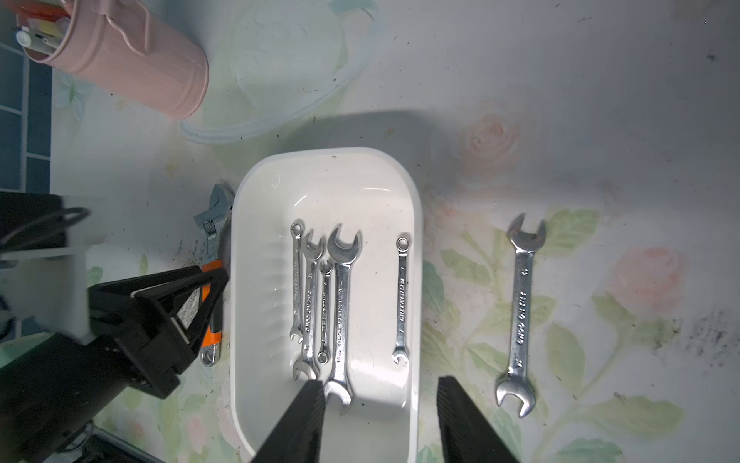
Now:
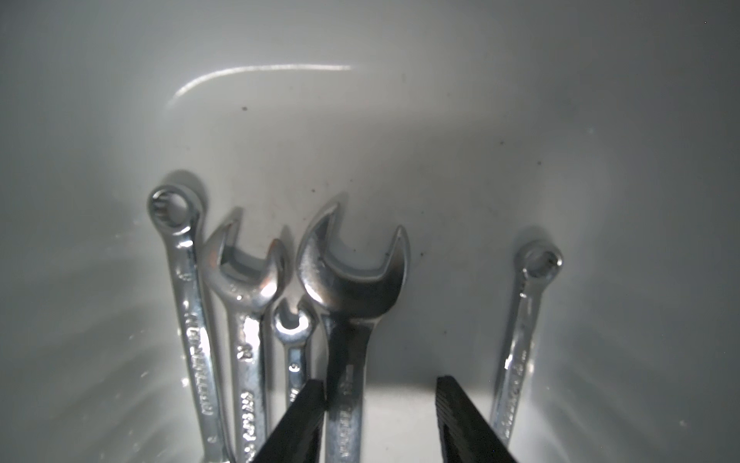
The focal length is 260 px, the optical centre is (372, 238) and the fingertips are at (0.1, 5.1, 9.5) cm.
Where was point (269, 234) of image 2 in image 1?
[320, 236]
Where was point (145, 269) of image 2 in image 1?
[286, 247]
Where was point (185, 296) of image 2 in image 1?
[295, 256]
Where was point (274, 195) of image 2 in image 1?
[322, 224]
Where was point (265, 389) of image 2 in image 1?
[315, 291]
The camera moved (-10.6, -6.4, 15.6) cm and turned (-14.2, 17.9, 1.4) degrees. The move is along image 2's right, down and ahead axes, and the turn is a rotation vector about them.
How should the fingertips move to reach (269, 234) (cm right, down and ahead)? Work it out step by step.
Match in image 1: (320, 236)
Lens distortion: small
Corrected for the turn = (320, 236) rotated by (14.2, -17.9, -1.4) degrees = (222, 168)
Disparity in y = 168 − 234 = -66 px
Pixels from centre = 168 − 238 = -70 px
Depth = (focal length × move down − pixels from centre × move ahead) ÷ disparity = (260 × (-6.4) − (-70) × 15.6) ÷ (-66) = (-1664 − (-1092)) ÷ (-66) = -572 ÷ (-66) = 8.7 cm
Right of the camera = (x − centre x) × depth ÷ focal length = (269 − 372) × 8.7 ÷ 260 = -3.4 cm
Down from the camera = (y − centre y) × depth ÷ focal length = (234 − 238) × 8.7 ÷ 260 = -0.1 cm
Offset = (right, down, depth) − fingertips = (-3.4, -0.1, 8.7) − (0.1, 5.1, 9.5) = (-3.5, -5.2, -0.8) cm
Is that point where the fingertips would close? no
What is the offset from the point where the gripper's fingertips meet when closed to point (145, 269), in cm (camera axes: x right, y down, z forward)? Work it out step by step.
Match in image 1: (286, 247)
Lens distortion: small
Corrected for the turn = (286, 247) rotated by (14.2, -17.9, -1.4) degrees = (177, 181)
Disparity in y = 181 − 269 = -88 px
Pixels from centre = 181 − 238 = -57 px
Depth = (focal length × move down − pixels from centre × move ahead) ÷ disparity = (260 × (-6.4) − (-57) × 15.6) ÷ (-88) = (-1664 − (-889.2)) ÷ (-88) = -774.8 ÷ (-88) = 8.8 cm
Right of the camera = (x − centre x) × depth ÷ focal length = (145 − 372) × 8.8 ÷ 260 = -7.7 cm
Down from the camera = (y − centre y) × depth ÷ focal length = (269 − 238) × 8.8 ÷ 260 = 1.0 cm
Offset = (right, down, depth) − fingertips = (-7.7, 1.0, 8.8) − (0.1, 5.1, 9.5) = (-7.8, -4.1, -0.7) cm
Is that point where the fingertips would close? no
